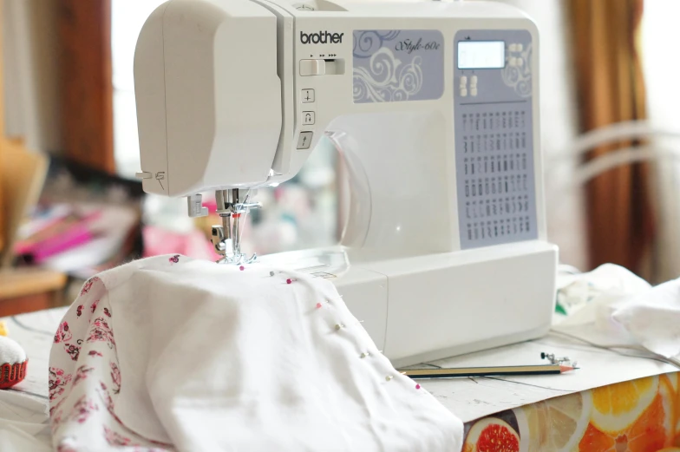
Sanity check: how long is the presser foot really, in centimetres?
3.2 cm.

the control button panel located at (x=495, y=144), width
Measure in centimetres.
6.9 cm.

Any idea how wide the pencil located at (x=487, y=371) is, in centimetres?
0.6 cm.

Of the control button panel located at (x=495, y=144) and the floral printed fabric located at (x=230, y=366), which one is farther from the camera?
The control button panel.

